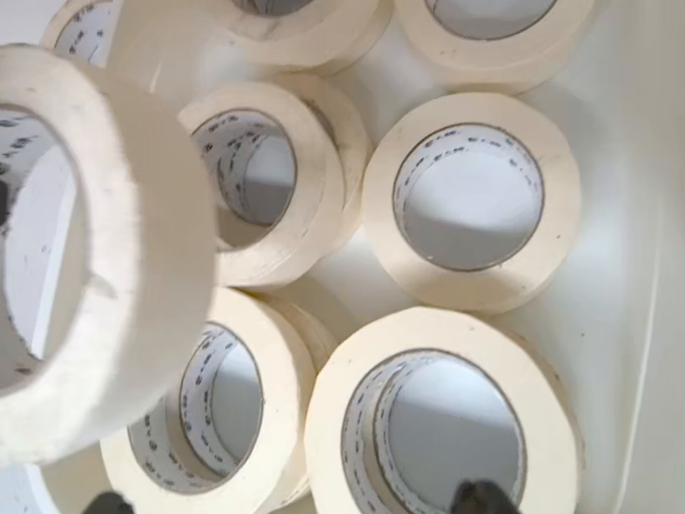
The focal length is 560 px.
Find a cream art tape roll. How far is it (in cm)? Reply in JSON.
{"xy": [470, 188], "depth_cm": 34.8}
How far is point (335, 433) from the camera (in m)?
0.266
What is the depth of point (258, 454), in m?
0.274
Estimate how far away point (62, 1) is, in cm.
52.3
